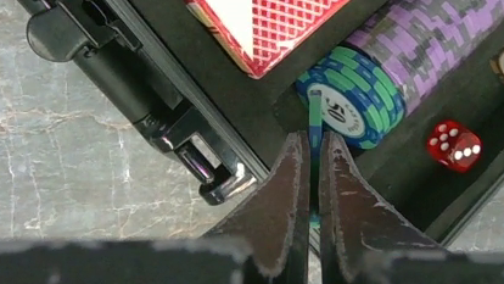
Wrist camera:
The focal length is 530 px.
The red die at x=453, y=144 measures 2.3 centimetres across.
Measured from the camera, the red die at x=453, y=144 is 23.6 centimetres away.
